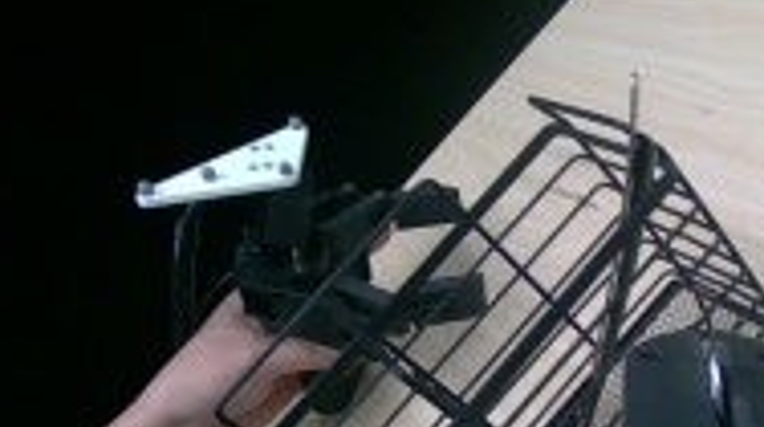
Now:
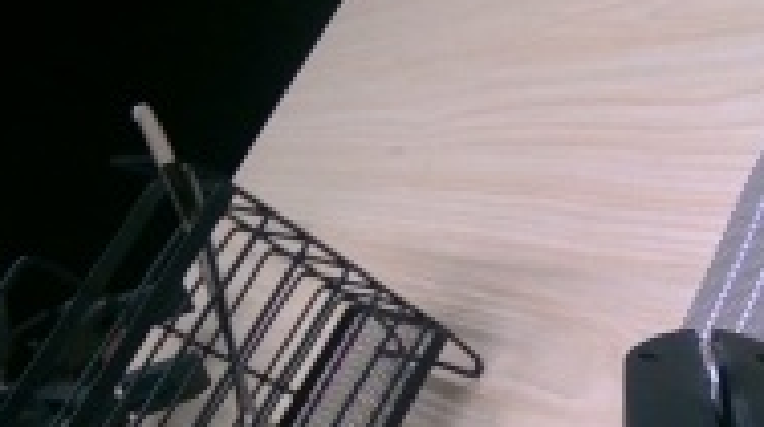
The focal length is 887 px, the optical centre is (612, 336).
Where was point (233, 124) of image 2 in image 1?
[446, 6]
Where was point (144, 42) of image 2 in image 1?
out of view
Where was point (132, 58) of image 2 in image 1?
out of view
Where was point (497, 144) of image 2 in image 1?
out of view
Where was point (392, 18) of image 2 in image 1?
out of view
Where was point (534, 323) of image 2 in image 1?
out of view
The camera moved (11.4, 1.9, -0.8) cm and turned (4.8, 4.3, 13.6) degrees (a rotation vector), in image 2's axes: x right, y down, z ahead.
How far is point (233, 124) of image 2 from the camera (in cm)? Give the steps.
In image 1: (446, 6)
Lens distortion: small
With the camera's turn undone = (446, 6) rotated by (-4.8, -4.3, -13.6) degrees = (317, 137)
Parallax in x = 317 - 233 = 84 px
Pixels from centre = 317 - 612 = -295 px
Depth = (focal length × move right - pixels from centre × move ahead) / parallax = (887 × 11.4 - (-295) × (-0.8)) / 84 = (10111.8 - 236) / 84 = 9875.8 / 84 = 117.6 cm
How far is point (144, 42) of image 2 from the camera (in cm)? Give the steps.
In image 1: out of view, so can't triangulate
Depth by eye ≈ 108.0 cm
